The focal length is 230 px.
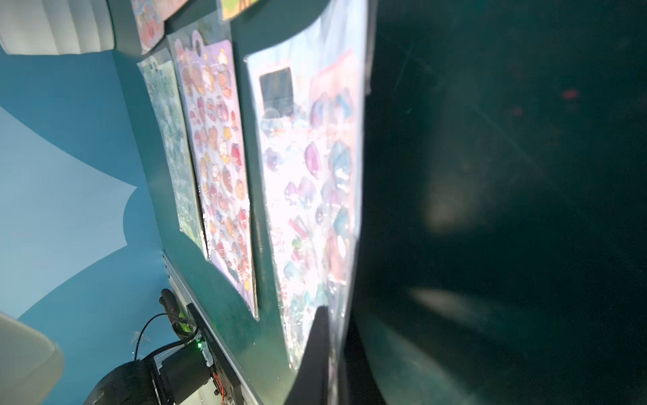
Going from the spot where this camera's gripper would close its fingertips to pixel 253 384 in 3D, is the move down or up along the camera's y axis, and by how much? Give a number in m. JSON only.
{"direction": "down", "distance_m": 0.156}

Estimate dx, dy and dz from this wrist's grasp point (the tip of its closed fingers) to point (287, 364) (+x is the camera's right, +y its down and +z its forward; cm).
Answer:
(-3.2, 7.3, 8.1)

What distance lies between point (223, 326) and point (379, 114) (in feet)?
1.069

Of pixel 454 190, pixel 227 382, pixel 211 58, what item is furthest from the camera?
pixel 227 382

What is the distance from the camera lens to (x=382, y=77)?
0.233 ft

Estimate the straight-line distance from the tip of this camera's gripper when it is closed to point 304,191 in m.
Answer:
0.055

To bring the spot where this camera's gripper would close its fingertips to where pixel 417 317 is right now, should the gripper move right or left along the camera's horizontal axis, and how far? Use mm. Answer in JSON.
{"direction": "right", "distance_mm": 30}

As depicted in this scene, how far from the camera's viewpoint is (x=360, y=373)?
0.064 metres

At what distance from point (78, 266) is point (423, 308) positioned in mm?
690

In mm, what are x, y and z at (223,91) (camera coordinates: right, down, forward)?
(-61, -58, 139)

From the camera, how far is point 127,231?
522 millimetres

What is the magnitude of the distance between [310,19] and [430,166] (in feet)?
0.205

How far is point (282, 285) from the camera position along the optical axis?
14.7cm

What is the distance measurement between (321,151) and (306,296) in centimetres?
7.9

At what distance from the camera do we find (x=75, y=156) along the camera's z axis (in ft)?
1.441

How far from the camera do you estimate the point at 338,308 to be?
0.337ft

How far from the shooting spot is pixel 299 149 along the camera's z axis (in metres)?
0.102

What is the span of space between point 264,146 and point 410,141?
79mm

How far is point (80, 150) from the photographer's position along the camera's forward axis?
1.446 feet

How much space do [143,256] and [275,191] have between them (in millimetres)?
616

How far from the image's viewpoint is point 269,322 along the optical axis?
183 mm

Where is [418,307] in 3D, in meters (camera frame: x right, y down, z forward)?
(0.035, 0.038, 0.082)

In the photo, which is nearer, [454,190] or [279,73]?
[454,190]

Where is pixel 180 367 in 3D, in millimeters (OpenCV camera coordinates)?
(-219, 249, 348)

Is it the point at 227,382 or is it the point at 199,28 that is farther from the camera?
the point at 227,382

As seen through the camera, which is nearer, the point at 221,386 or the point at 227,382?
the point at 227,382

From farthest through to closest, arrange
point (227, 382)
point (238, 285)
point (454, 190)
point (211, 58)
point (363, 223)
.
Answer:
point (227, 382) > point (238, 285) > point (211, 58) > point (363, 223) > point (454, 190)
